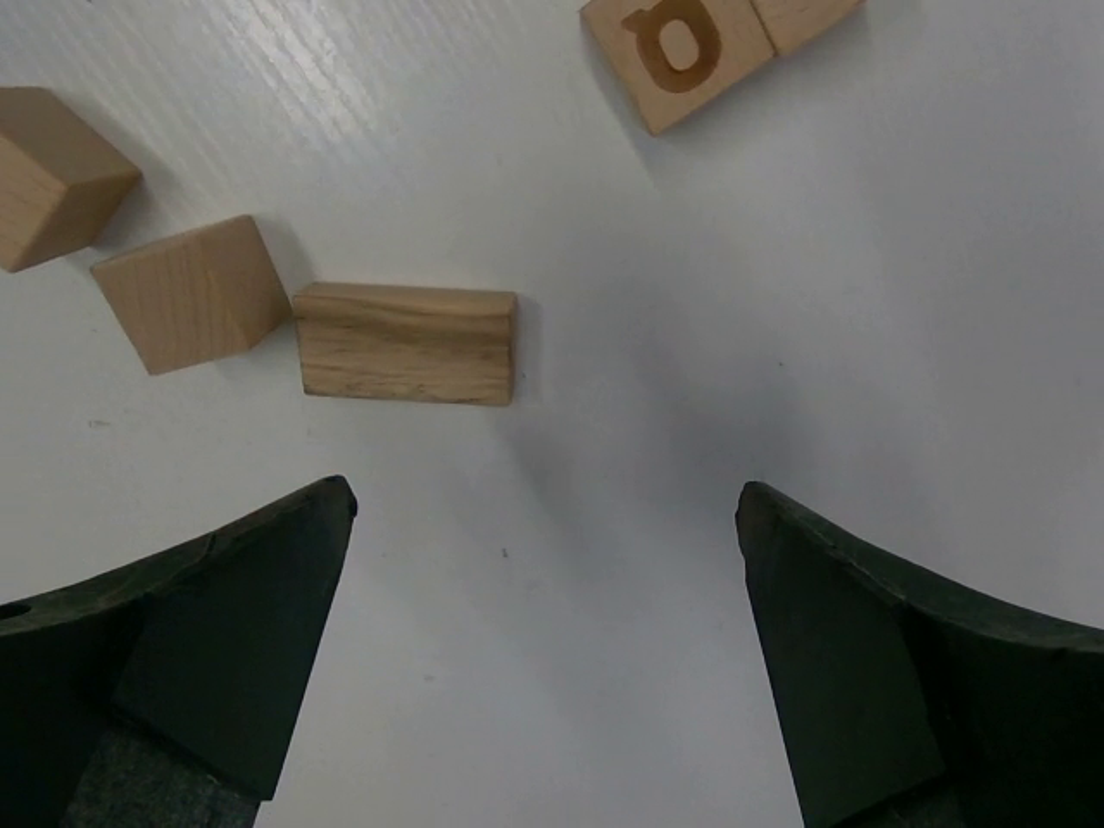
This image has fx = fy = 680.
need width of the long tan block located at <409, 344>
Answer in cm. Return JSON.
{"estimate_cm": 3}
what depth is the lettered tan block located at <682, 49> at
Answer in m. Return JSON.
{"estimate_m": 0.14}
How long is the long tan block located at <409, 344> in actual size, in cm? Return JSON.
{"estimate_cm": 6}
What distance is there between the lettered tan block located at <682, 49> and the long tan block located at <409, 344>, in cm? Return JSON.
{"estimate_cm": 10}
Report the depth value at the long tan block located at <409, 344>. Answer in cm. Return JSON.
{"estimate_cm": 19}
